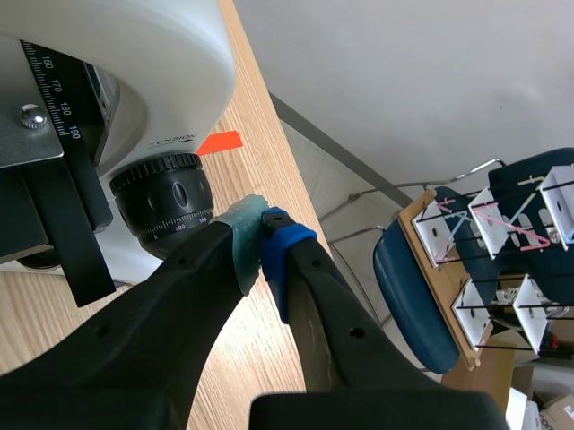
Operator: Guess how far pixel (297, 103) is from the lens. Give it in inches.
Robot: 52.9 in
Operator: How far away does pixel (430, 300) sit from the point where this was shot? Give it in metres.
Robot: 1.024 m
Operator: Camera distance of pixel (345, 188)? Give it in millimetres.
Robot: 1584 mm
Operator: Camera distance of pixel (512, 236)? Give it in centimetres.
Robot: 99.1 cm
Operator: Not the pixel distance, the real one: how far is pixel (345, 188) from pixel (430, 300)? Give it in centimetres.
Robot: 69.0 cm
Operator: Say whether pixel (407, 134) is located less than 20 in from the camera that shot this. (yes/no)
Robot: no
